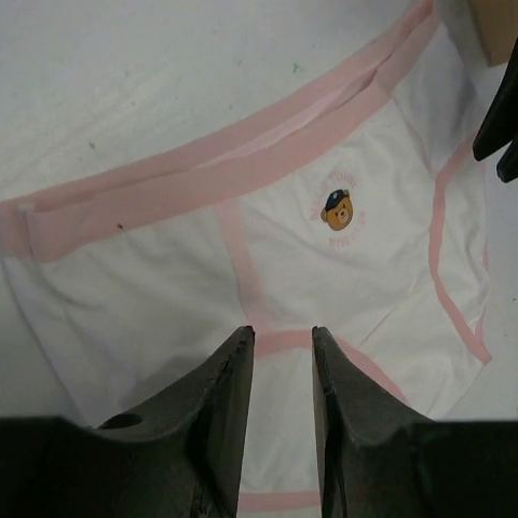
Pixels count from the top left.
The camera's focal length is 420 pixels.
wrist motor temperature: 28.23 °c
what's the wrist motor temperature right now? the wrist motor is at 28.23 °c.
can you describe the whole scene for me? a white garment with pink trim and a small bear print lies spread out on a pale surface. dark gripper fingers reach in from the bottom, and another dark pointed shape comes in from the right. there's a bit of something brown in the top right corner.
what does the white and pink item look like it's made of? it looks like soft fabric.
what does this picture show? it shows a gripper's dark fingers over a white piece of clothing with pink edging, laid out on a light surface.
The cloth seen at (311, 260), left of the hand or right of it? Right.
